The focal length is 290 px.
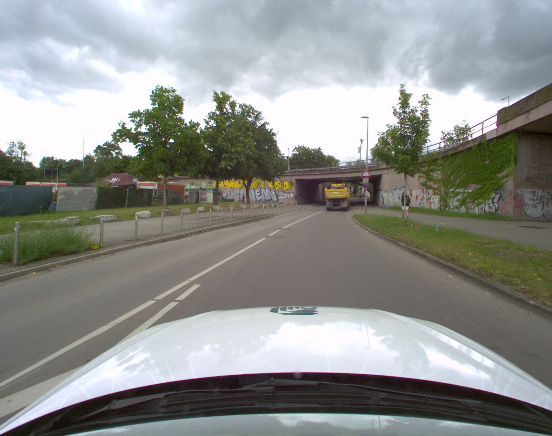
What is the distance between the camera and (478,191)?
21.3m

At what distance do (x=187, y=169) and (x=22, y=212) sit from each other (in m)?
9.96

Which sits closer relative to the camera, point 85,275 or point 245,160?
point 85,275

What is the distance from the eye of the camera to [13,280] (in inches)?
227

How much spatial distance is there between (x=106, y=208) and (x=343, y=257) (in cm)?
2264

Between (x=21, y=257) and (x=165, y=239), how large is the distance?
4.57 m

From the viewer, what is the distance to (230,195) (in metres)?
56.1

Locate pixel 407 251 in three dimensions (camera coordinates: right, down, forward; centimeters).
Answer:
(385, 95, 834)

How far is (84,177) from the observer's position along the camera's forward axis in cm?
5913

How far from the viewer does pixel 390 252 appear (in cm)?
831

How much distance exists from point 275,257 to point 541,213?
62.9 feet

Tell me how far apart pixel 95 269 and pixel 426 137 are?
13214mm

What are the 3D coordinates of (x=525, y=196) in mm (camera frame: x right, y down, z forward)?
(15652, -1331, 17368)

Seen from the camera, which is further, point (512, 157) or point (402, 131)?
point (512, 157)

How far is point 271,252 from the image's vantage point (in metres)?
8.38

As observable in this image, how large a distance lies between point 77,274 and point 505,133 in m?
23.2

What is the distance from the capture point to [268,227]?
15615 millimetres

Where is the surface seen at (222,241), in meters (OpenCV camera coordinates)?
(-1.96, 0.81, 10.75)

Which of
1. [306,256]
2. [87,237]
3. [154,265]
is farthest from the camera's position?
[87,237]

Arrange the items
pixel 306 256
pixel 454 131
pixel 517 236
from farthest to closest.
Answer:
pixel 454 131 → pixel 517 236 → pixel 306 256

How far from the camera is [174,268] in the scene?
6.63 m

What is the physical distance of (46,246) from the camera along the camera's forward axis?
7516 mm

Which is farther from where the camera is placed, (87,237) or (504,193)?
(504,193)
